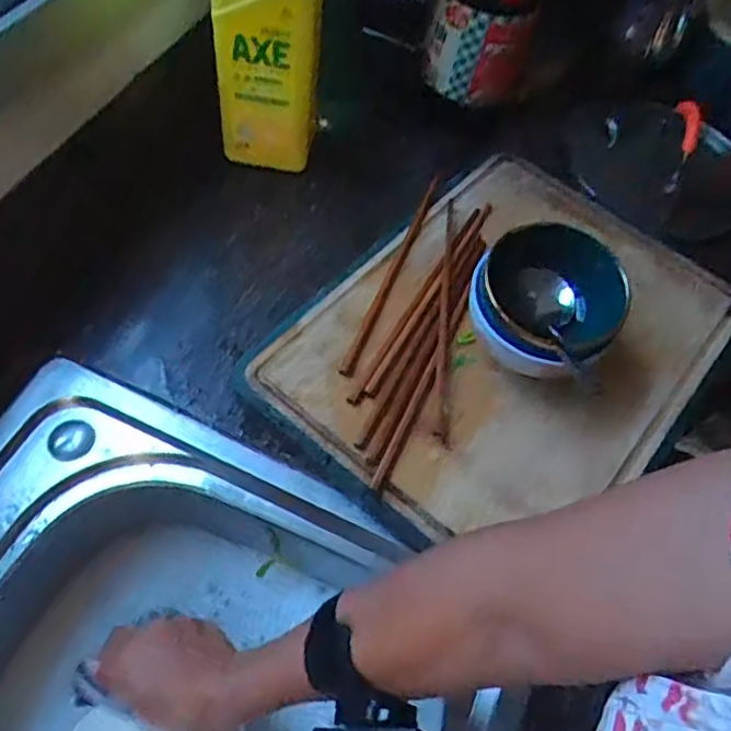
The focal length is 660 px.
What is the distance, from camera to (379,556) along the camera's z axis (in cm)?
48.9

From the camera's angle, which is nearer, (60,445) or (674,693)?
(674,693)

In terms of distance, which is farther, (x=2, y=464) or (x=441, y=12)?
(x=441, y=12)

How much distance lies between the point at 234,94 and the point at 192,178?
8.7 cm

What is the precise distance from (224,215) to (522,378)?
1.049ft

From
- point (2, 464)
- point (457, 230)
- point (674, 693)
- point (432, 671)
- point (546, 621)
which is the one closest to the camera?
point (674, 693)

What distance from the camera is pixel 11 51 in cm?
52.1

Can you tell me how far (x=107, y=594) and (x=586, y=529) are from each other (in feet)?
1.360

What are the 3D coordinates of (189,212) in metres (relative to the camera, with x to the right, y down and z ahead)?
(-0.166, -0.144, 0.623)

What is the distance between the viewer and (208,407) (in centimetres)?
51.5

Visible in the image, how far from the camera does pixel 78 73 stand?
556mm

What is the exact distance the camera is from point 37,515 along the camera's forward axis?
482 mm

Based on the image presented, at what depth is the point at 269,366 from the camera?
1.707 feet

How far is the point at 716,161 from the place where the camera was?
2.317ft

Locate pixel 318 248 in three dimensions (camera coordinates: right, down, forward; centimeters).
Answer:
(-4.4, -11.0, 62.2)

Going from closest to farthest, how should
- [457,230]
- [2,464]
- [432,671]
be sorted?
[432,671] → [2,464] → [457,230]

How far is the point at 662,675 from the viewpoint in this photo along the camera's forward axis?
262 millimetres

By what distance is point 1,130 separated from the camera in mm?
542

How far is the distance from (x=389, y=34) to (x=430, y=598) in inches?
24.17

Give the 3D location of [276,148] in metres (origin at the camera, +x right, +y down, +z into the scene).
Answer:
(-0.084, -0.205, 0.621)

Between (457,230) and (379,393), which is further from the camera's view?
(457,230)

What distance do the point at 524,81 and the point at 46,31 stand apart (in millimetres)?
472

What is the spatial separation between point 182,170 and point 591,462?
0.440 metres
